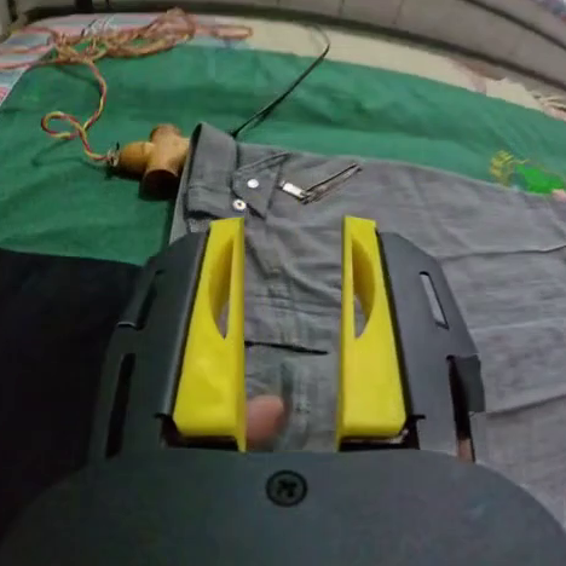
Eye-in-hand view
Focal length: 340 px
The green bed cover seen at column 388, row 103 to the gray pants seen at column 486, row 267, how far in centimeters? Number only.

39.4

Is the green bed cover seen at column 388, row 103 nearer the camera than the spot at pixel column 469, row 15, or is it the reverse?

green bed cover seen at column 388, row 103

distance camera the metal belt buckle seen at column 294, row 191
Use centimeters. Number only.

41.7

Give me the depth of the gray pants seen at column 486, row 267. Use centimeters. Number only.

41.2

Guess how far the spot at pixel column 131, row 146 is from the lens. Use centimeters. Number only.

38.8

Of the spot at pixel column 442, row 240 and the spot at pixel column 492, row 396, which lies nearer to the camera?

spot at pixel column 492, row 396

